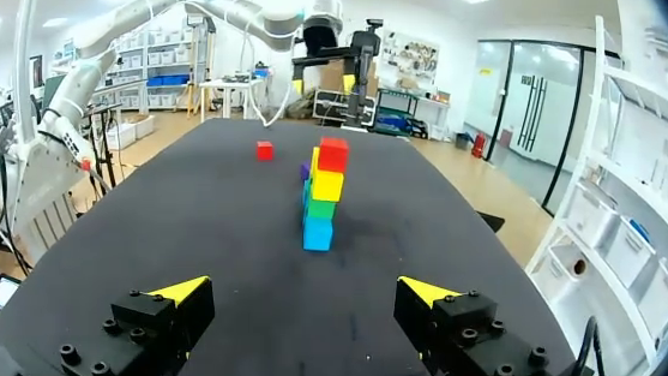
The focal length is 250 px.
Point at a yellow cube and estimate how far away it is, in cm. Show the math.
Pixel: (328, 183)
Opposite edges: (312, 184), (340, 188)
Apparent span = sqrt((340 - 312)^2 + (188 - 184)^2) = 28 px
Actual span ≈ 3.2 cm
Depth = focal length * actual span / apparent span = 250 * 3.2 / 28 = 28.6 cm
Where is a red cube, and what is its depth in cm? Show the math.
Pixel: (334, 149)
Opposite edges: (320, 153), (348, 156)
Apparent span = sqrt((348 - 320)^2 + (156 - 153)^2) = 28 px
Actual span ≈ 3.1 cm
Depth = focal length * actual span / apparent span = 250 * 3.1 / 28 = 27.7 cm
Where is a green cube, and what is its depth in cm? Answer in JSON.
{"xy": [320, 209], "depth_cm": 28.7}
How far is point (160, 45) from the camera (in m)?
3.454
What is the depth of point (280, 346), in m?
0.180
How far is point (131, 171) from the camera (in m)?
1.940
